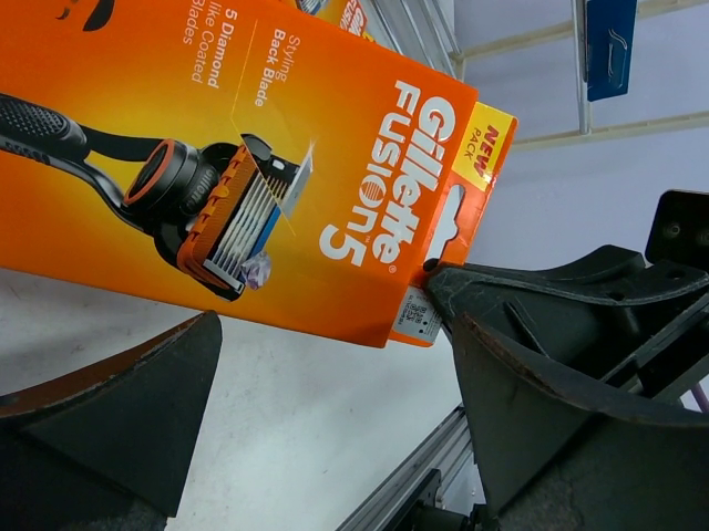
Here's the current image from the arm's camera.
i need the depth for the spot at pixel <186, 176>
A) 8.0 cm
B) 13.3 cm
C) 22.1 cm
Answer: B
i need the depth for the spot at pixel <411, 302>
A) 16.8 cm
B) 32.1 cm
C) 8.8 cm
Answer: A
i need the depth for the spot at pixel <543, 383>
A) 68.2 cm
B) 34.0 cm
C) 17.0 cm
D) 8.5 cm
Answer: D
